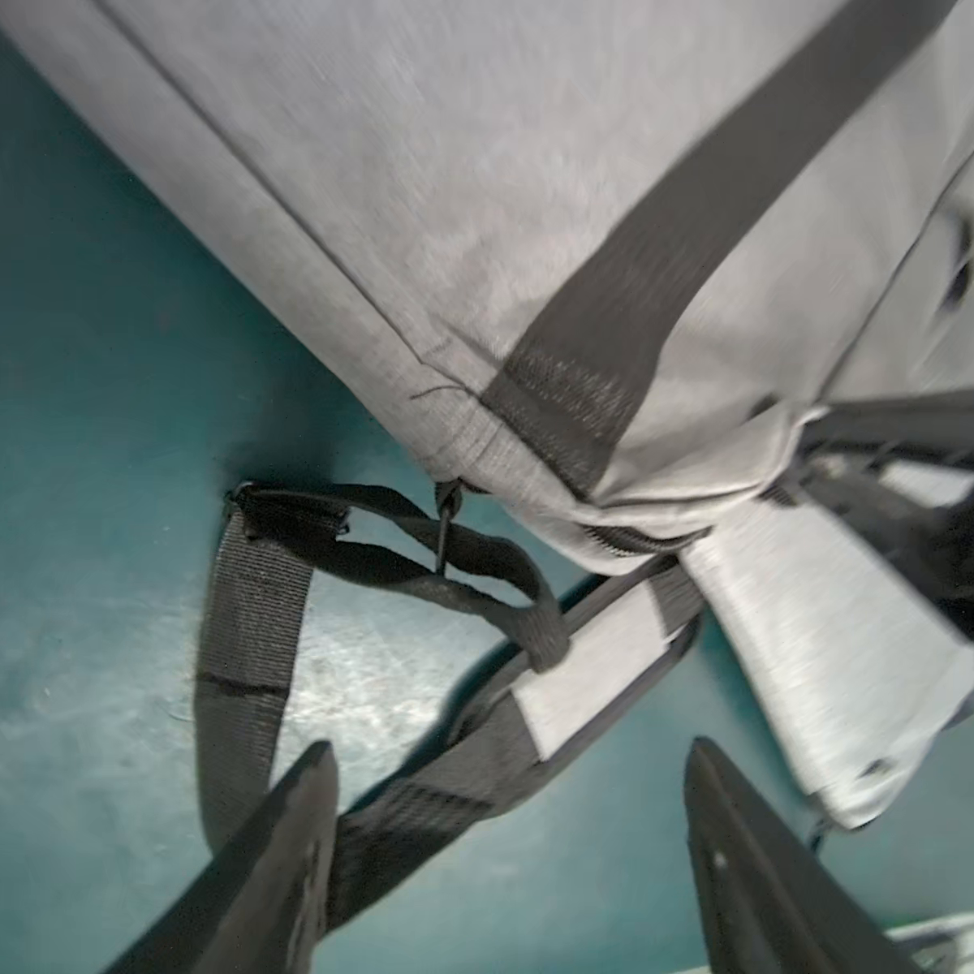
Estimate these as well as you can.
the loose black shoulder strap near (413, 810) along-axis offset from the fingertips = 0.084 meters
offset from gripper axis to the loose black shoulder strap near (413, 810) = 0.042 meters left, then 0.135 meters down
